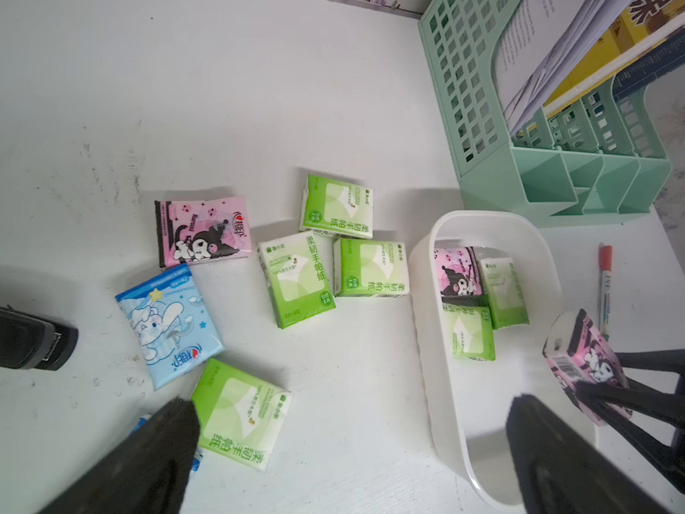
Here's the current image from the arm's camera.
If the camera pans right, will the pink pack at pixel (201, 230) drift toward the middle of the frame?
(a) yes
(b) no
(b)
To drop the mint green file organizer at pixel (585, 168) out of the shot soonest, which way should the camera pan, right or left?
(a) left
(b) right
(a)
